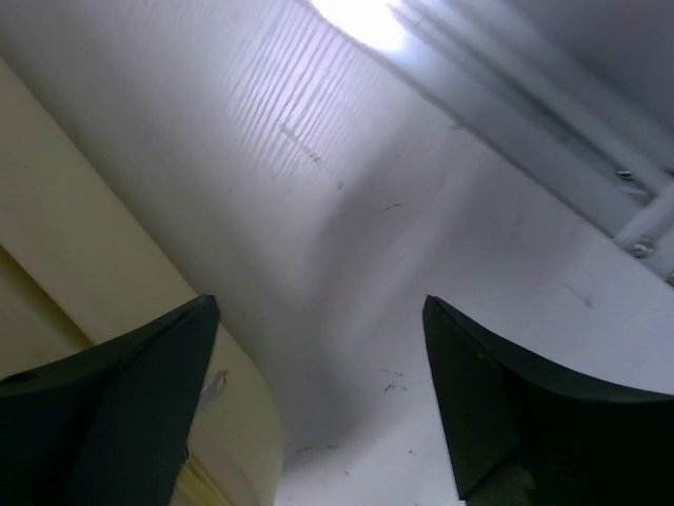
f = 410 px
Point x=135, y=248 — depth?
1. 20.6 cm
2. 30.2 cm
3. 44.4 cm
1
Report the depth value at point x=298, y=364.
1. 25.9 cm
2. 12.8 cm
1
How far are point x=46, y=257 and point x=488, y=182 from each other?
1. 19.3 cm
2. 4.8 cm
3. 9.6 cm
1
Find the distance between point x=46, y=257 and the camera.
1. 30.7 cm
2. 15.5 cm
2
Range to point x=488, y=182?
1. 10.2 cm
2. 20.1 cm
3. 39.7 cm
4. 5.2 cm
2
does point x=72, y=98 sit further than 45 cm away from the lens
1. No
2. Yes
1
